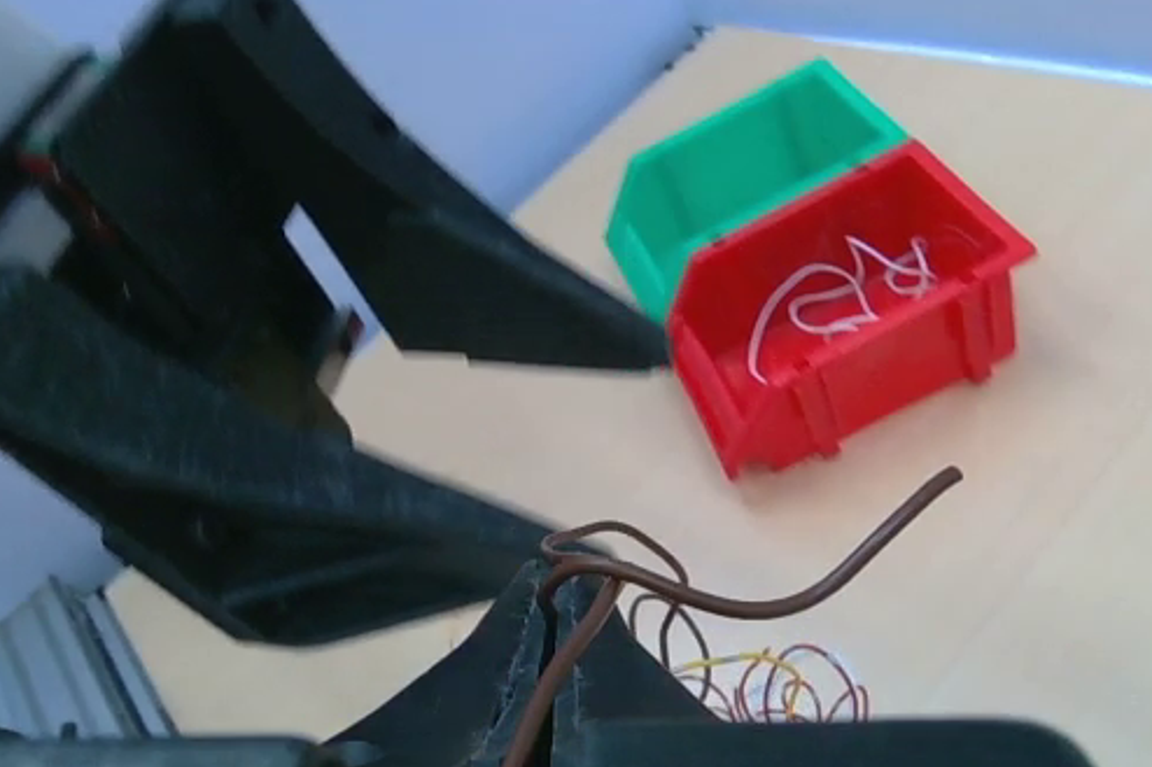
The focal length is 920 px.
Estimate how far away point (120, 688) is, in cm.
60.4
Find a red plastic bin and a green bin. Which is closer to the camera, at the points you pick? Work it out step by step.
Red plastic bin: pixel (929, 341), depth ~ 45.8 cm
Green bin: pixel (794, 136), depth ~ 61.5 cm
Comparison: 45.8 < 61.5
Closer: red plastic bin
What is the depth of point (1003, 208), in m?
0.56
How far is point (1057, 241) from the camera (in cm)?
53.1
